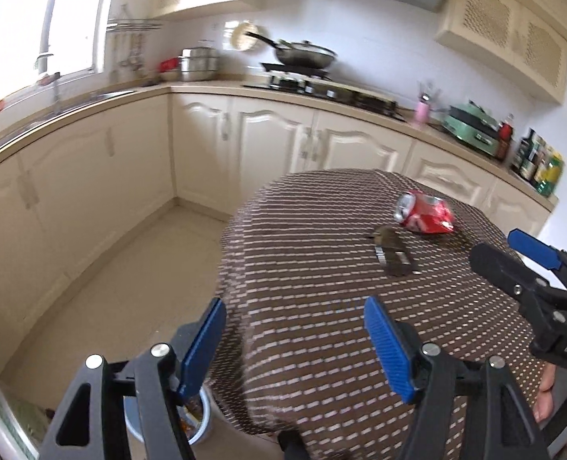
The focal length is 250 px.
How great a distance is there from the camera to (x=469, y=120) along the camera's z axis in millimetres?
778

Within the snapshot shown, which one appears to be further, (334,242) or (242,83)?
(242,83)

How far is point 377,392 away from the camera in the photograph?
0.164m

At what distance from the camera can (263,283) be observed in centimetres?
25.1

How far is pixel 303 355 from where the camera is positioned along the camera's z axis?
19.1 cm

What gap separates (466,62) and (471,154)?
758 mm

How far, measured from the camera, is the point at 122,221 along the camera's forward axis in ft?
3.653

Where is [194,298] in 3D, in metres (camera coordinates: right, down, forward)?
(-0.402, 0.301, 1.023)

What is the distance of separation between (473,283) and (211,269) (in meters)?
1.103

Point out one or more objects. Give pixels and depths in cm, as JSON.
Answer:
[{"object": "dark wrapper", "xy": [392, 252], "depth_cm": 30.1}, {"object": "blue bin", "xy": [202, 422], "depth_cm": 43.0}, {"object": "round table", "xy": [312, 274], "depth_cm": 26.9}, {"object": "stove counter", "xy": [332, 106], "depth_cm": 87.6}, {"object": "crushed red can", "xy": [424, 213], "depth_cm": 35.3}]

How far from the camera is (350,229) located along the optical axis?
34.7 cm

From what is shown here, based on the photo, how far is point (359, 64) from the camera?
3.807 feet

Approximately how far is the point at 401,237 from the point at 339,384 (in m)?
0.251

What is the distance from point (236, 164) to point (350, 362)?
3.764ft

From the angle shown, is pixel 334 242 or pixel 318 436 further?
pixel 334 242

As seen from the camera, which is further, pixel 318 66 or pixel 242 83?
pixel 242 83

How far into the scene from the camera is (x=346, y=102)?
99.1 cm

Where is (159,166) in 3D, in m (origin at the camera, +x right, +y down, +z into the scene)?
(-0.713, -0.366, 1.259)
